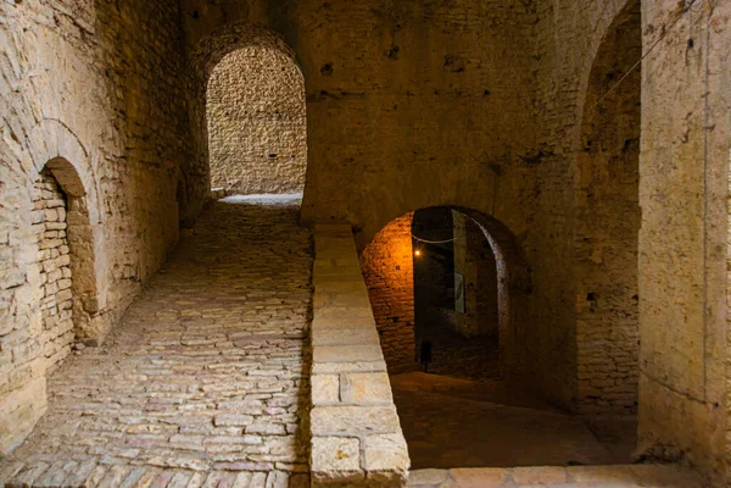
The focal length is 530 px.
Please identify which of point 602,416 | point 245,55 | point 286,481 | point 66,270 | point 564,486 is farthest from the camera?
point 245,55

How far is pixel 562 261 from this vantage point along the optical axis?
24.5 ft

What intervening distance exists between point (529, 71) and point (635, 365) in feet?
14.7

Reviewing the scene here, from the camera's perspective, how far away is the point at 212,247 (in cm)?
737

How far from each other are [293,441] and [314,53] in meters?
5.88

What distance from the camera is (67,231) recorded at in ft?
16.7

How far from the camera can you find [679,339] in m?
4.30

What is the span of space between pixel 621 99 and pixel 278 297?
16.3 feet

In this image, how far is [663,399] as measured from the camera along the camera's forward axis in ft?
14.7

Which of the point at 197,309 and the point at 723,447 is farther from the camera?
the point at 197,309

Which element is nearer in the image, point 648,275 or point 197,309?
point 648,275

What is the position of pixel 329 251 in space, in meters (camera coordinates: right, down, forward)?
(-0.46, 0.10, 6.84)

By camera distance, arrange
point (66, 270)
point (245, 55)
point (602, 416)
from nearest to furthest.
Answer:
point (66, 270) < point (602, 416) < point (245, 55)

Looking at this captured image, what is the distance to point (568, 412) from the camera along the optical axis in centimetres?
738

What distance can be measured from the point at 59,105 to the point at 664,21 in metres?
5.22

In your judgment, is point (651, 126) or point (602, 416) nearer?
point (651, 126)

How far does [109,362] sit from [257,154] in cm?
941

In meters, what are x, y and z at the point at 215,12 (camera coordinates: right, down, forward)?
(-2.23, -3.43, 7.85)

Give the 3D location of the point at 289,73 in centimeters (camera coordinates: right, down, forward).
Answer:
(-196, -437, 1359)

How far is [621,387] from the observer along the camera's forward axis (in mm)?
7297

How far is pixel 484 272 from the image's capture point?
14664 millimetres

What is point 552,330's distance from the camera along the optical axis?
7.83 metres

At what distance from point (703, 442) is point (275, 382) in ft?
10.9
